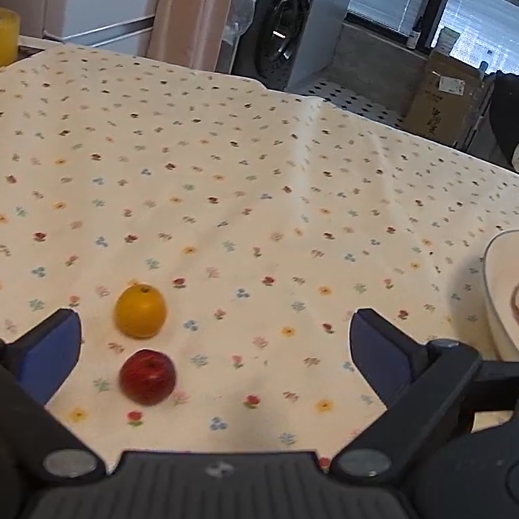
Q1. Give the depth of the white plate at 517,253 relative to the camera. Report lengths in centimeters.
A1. 33.1cm

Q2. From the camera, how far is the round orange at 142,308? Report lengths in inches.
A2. 9.2in

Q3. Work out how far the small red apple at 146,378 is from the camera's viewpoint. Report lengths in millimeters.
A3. 202mm

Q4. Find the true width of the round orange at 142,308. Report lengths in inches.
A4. 1.0in

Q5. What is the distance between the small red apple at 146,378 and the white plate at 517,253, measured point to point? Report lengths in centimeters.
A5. 29.0cm

